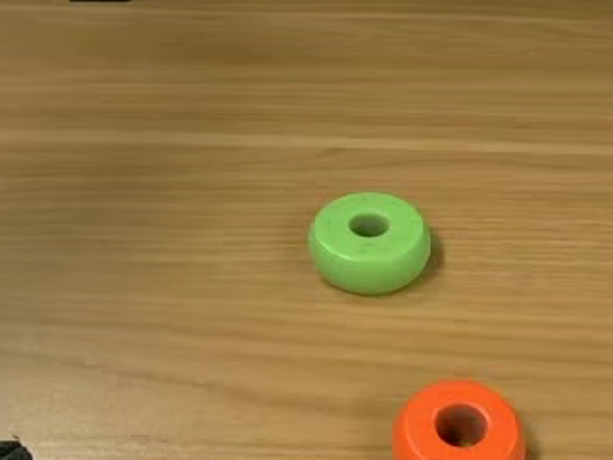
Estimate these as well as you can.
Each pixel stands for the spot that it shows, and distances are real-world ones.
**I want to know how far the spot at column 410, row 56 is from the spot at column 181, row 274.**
About 23.9 centimeters.

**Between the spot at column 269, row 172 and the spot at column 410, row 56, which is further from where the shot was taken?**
The spot at column 410, row 56.

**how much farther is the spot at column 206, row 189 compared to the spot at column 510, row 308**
About 7.7 centimeters.

